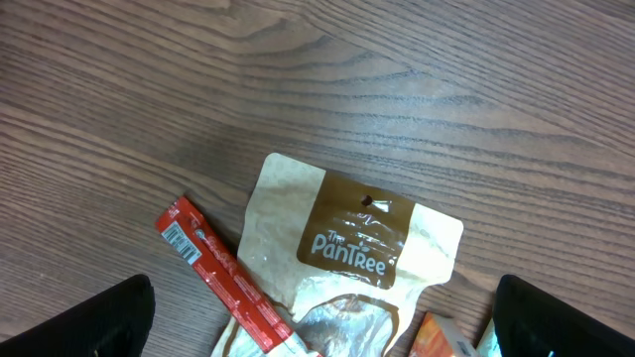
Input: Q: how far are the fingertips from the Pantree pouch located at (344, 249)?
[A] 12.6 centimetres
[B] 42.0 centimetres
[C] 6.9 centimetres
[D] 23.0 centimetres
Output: A
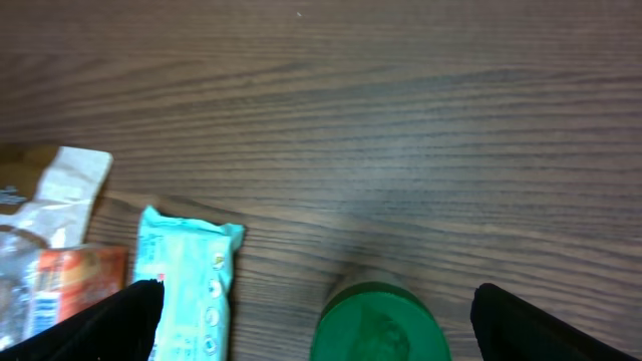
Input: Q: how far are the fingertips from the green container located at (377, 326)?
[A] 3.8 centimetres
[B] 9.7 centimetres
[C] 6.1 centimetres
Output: C
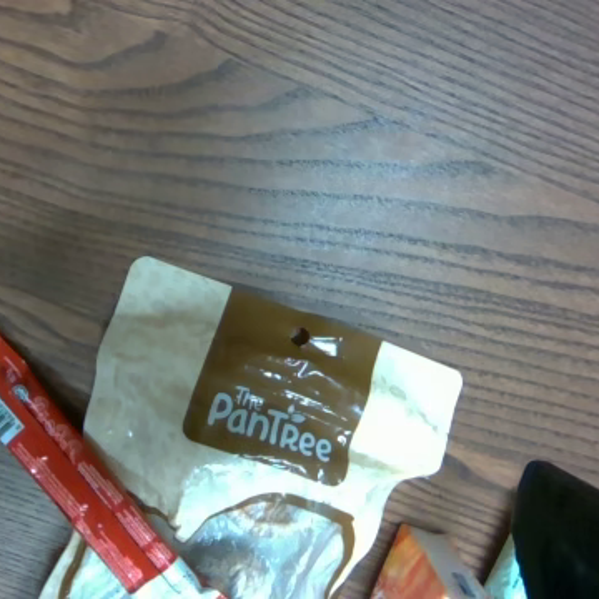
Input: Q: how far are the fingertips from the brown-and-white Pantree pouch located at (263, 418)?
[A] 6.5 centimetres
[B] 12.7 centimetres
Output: B
